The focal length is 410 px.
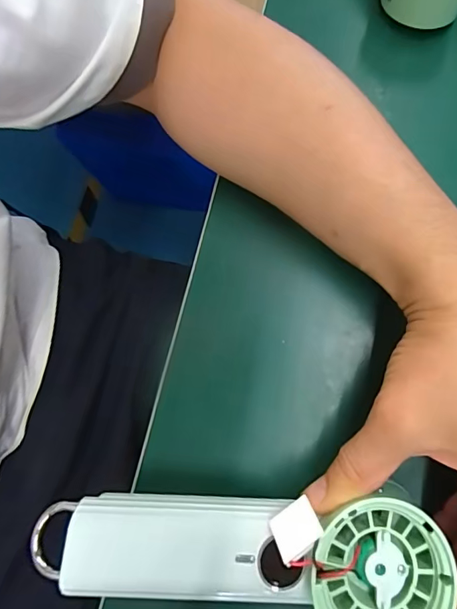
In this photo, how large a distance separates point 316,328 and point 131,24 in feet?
0.659

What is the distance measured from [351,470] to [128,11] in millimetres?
255

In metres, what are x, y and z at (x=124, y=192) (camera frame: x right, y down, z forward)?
(-0.248, -0.298, 1.096)

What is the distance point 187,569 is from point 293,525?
5.4 cm

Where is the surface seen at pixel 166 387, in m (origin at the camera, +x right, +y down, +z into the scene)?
(-0.033, 0.047, 0.274)

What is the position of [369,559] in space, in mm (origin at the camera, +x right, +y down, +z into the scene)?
(67, 113, 196)

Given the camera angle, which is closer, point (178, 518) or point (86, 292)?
point (178, 518)

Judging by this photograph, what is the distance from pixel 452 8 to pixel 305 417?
310 mm

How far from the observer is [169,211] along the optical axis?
113.3cm

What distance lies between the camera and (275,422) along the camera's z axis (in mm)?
262

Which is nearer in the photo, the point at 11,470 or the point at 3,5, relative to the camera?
the point at 3,5

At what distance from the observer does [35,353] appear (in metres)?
0.425

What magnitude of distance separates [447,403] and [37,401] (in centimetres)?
37.1

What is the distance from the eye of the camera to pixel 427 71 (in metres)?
0.289

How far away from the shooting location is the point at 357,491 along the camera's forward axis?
0.194 metres

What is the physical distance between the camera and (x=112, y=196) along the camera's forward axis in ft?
3.704

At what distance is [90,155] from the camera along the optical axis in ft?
3.180

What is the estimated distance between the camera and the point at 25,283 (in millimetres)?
430

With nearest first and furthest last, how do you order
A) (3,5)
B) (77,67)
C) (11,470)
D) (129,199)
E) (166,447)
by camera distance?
(3,5), (77,67), (166,447), (11,470), (129,199)

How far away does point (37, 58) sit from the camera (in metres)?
0.210

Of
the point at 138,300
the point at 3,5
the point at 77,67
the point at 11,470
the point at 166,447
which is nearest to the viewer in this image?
the point at 3,5

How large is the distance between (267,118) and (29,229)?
0.336 meters

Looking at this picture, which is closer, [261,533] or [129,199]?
[261,533]
